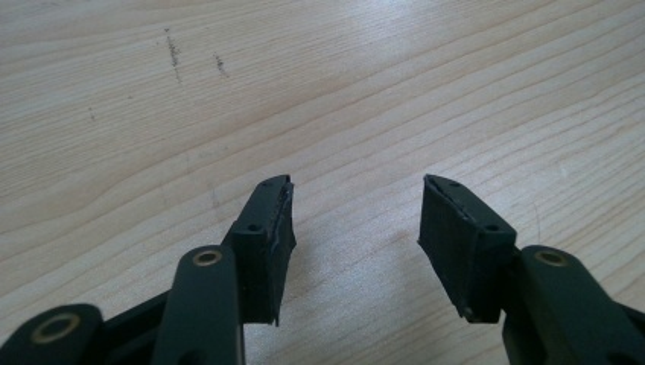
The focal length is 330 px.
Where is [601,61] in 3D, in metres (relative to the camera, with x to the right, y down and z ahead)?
(0.131, -0.057, 0.154)

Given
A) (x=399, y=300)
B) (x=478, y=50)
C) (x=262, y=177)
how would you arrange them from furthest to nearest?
(x=478, y=50) > (x=262, y=177) > (x=399, y=300)

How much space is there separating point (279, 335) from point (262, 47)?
134 mm

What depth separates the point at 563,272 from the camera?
0.06 meters

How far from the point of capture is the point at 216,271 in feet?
0.21

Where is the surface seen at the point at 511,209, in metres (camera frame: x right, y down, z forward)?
(0.072, 0.010, 0.125)

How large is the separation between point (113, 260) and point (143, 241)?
0.041ft

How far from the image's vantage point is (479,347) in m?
0.10

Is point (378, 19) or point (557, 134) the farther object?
point (378, 19)

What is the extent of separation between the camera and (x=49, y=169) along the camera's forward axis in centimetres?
14.2

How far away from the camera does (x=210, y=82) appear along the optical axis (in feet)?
0.52

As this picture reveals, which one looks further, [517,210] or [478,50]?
[478,50]

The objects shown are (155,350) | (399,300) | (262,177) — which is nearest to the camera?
(155,350)

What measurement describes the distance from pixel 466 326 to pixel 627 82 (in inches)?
5.33

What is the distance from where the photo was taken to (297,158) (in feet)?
0.46

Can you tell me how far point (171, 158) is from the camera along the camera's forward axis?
5.56 inches

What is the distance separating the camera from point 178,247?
124 mm

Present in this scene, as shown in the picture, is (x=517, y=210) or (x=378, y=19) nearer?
(x=517, y=210)

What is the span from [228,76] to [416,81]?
3.51 inches

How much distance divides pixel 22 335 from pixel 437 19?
0.19 metres

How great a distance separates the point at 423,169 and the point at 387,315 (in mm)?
58

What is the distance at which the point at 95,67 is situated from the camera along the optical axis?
166 millimetres

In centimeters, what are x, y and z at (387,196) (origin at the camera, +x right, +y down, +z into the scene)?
(2.5, 0.6, 12.9)
